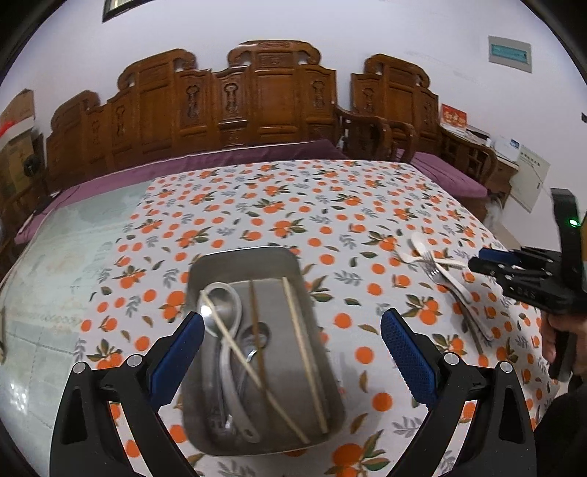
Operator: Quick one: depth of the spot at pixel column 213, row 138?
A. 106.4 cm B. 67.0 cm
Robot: A
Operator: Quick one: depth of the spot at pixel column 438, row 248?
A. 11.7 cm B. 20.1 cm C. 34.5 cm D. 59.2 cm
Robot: C
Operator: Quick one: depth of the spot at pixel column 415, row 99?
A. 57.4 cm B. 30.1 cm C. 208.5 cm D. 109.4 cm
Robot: D
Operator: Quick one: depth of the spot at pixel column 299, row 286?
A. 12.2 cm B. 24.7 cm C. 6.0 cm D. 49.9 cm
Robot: B
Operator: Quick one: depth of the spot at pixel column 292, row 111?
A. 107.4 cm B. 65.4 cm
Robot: A
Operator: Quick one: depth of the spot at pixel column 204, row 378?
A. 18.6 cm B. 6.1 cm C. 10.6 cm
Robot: A
